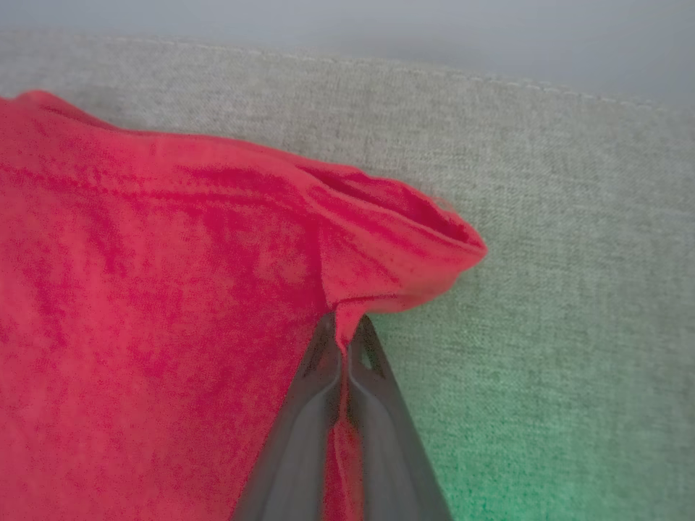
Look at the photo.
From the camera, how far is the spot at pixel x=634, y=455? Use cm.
~11.5 cm.
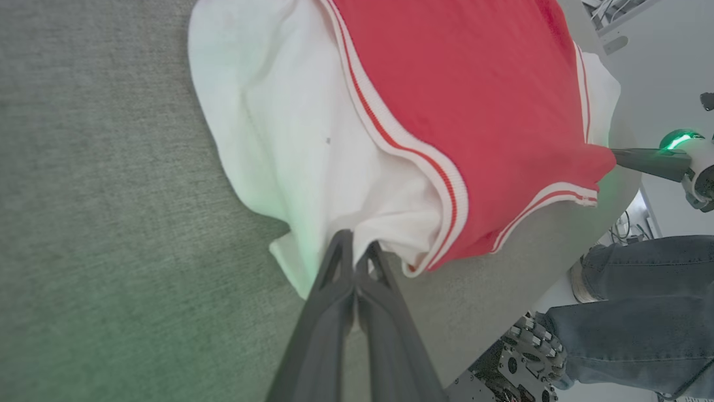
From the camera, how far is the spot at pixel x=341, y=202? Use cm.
~12.1 cm.
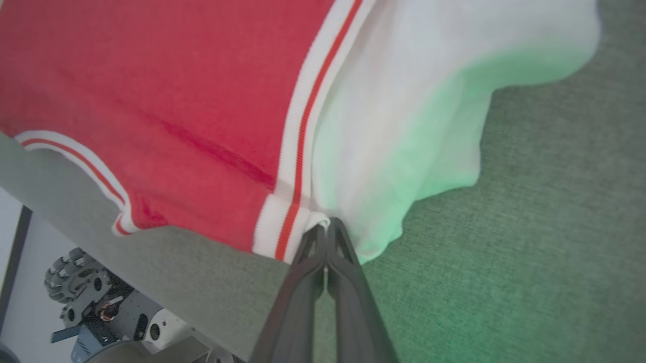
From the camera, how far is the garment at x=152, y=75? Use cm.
~14.2 cm.
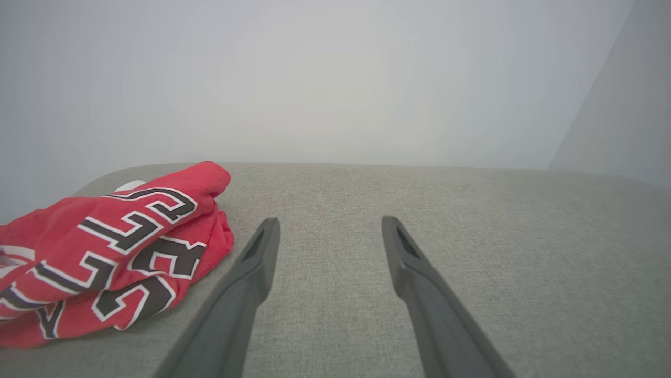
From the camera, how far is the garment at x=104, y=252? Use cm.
~14.8 cm.
